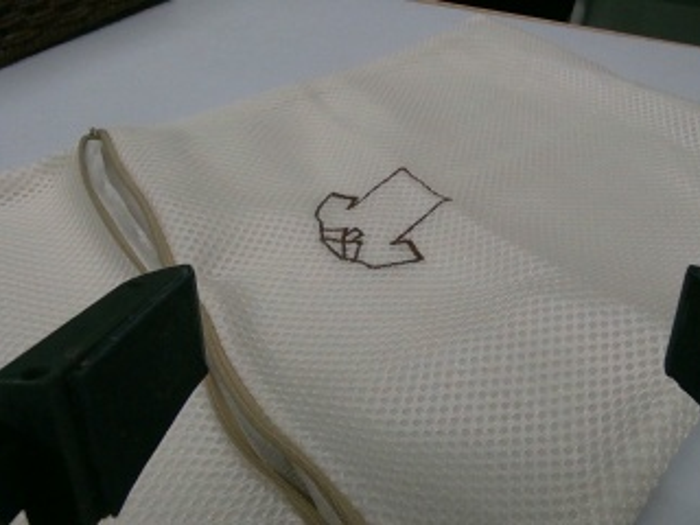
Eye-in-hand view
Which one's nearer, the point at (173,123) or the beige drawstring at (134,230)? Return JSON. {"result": "beige drawstring at (134,230)"}
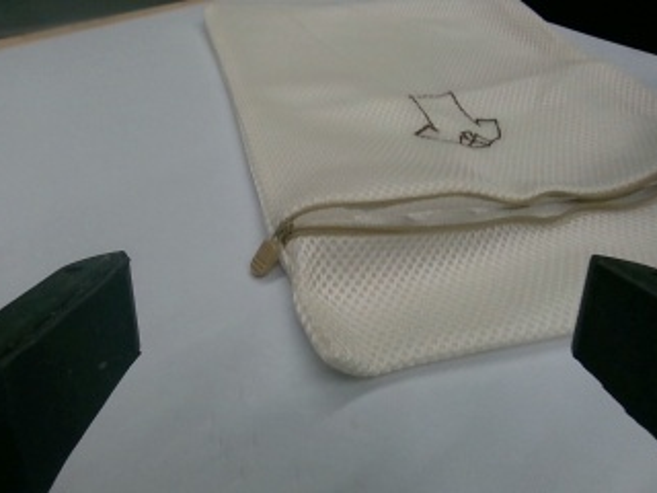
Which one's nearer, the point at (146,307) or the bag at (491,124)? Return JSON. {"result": "point at (146,307)"}
